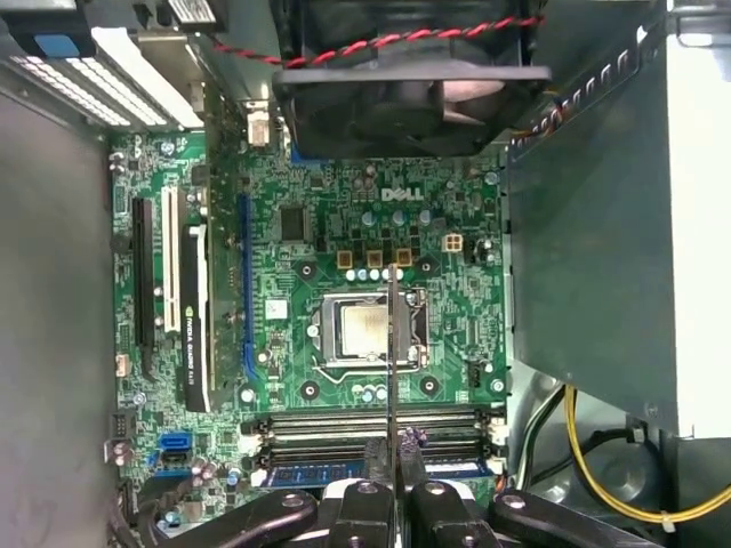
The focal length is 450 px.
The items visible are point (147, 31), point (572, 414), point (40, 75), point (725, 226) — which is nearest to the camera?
point (725, 226)

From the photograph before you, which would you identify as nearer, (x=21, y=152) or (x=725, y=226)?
(x=725, y=226)

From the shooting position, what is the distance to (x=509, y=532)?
9.4 cm

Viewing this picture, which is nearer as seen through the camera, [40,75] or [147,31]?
[147,31]

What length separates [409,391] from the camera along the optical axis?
286 millimetres

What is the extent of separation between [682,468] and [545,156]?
8.50 inches

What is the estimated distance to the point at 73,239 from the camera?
24.6 centimetres

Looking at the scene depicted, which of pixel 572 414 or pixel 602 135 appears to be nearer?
pixel 602 135

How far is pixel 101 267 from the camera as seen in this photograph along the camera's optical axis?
0.27m

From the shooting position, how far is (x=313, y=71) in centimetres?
14.0

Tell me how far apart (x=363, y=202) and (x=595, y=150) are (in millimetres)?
137

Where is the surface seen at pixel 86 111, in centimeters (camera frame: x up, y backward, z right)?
(9.2, -24.5, -15.2)

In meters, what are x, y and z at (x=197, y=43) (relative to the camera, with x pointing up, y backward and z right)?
(0.095, -0.180, -0.067)

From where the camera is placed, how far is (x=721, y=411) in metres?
0.15

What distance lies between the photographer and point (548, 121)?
231mm

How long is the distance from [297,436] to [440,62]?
0.740 ft

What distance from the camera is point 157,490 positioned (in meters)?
0.25

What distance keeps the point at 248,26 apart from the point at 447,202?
0.17 meters

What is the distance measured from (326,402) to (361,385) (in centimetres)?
2.5

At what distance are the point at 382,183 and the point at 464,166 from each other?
5.4 centimetres

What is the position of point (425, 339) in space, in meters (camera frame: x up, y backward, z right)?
(-0.037, -0.284, 0.038)

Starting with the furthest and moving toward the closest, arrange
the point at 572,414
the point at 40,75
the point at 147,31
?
1. the point at 572,414
2. the point at 40,75
3. the point at 147,31

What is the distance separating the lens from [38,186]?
221 millimetres
